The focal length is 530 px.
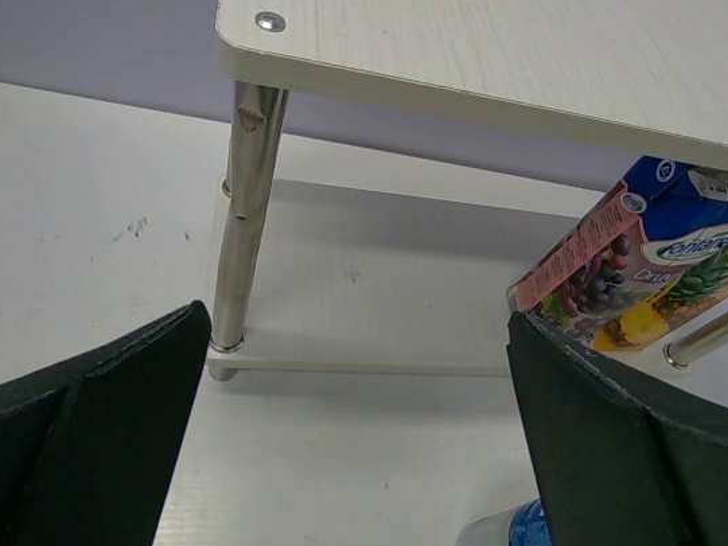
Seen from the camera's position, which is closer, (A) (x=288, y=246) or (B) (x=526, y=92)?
(B) (x=526, y=92)

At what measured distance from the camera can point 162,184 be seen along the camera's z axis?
1.876ft

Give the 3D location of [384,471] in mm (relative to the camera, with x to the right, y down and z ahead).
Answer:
(18, 177, 473)

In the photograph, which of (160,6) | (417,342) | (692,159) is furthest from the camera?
(160,6)

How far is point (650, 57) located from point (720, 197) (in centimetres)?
11.1

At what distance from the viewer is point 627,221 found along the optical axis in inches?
14.82

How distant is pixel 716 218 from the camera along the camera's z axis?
1.114 ft

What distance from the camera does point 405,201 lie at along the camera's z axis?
56.8cm

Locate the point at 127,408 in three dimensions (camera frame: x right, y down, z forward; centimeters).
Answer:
(-4.7, 2.7, 10.5)

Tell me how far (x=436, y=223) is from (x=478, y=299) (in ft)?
0.311

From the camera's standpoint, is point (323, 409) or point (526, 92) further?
point (323, 409)

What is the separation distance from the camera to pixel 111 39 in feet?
1.806

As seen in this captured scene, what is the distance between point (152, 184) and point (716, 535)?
0.588 metres

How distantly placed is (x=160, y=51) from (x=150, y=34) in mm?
22

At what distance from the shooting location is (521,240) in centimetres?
58.4

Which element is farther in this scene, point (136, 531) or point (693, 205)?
point (693, 205)

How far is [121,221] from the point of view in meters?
0.536

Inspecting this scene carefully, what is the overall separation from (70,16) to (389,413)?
20.01 inches

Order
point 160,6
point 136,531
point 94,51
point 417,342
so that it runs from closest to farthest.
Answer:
point 136,531, point 417,342, point 160,6, point 94,51

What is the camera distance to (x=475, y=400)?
0.535 m

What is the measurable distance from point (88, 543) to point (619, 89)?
27.4 centimetres

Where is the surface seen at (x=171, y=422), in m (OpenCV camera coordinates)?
(-0.046, 0.036, 0.127)

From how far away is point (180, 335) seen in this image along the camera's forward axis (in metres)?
0.132
